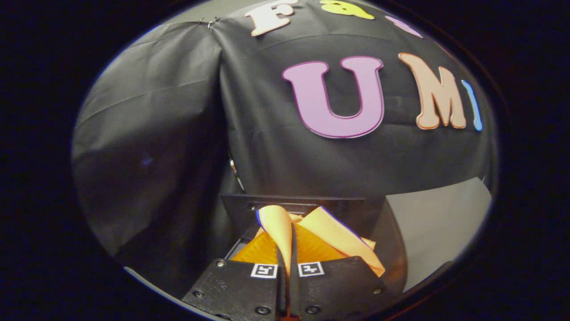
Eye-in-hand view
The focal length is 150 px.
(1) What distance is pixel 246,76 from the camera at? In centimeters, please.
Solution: 37.8
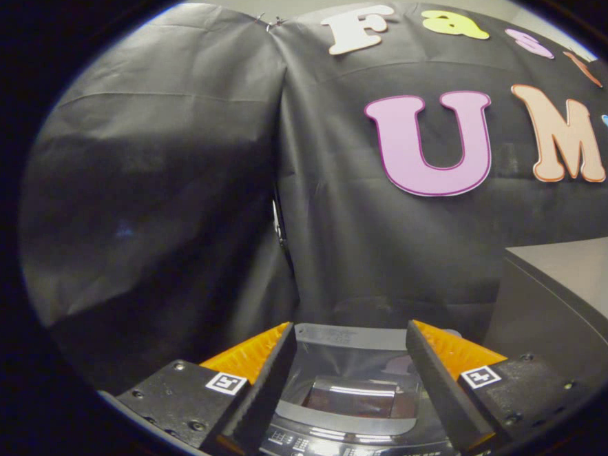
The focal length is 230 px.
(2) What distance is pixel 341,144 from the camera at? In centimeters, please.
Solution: 47.0
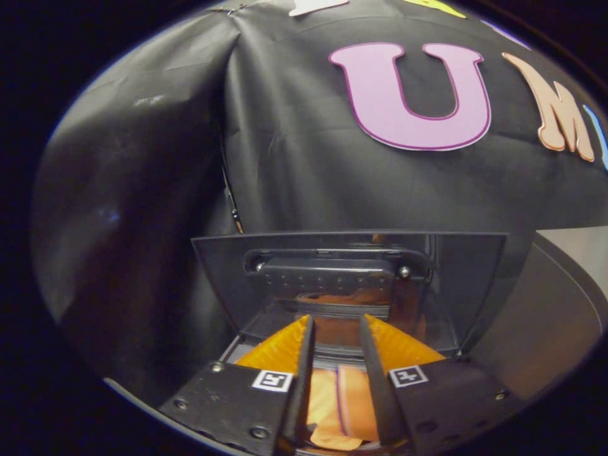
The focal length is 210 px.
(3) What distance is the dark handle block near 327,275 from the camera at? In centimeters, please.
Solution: 18.2
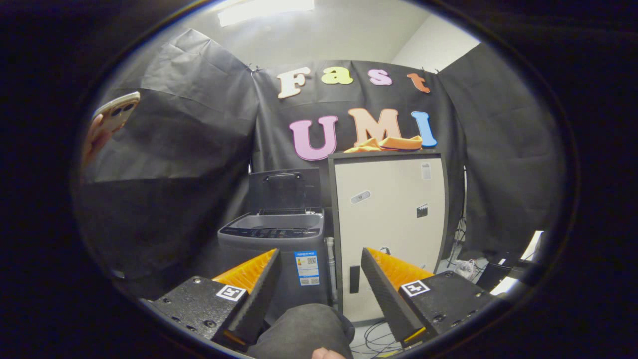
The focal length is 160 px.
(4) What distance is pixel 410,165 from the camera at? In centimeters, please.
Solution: 39.6
